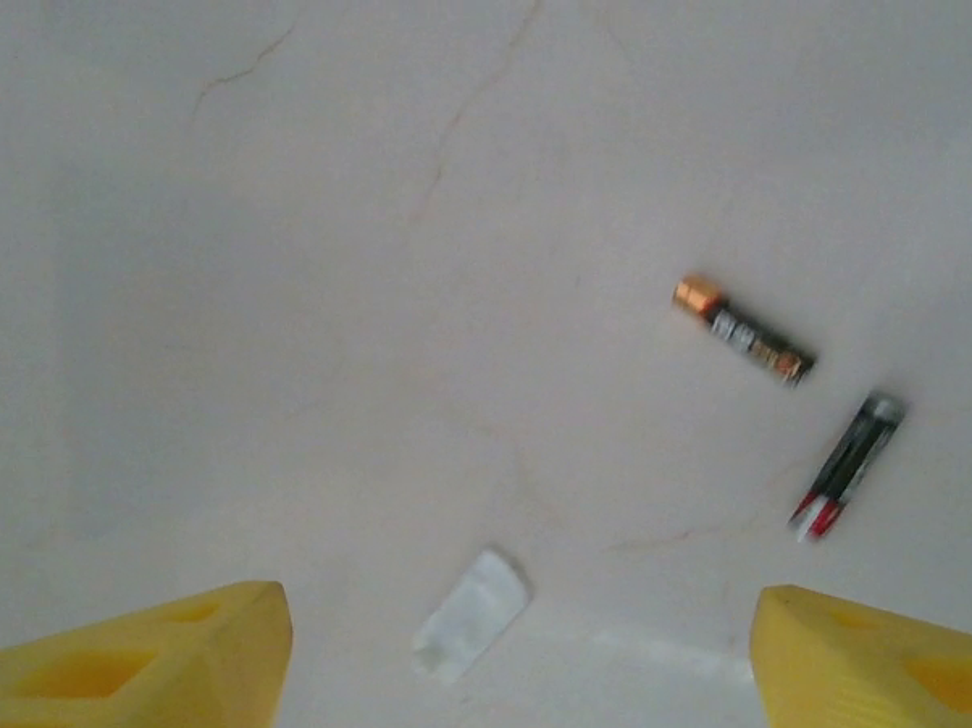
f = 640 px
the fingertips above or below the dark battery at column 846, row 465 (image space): below
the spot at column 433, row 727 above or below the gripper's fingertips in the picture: below
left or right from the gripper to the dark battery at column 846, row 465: right
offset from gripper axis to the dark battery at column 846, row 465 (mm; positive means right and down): [86, 21]
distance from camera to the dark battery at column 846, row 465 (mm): 166
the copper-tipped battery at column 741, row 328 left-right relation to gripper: right
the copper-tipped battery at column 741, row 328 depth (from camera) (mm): 179
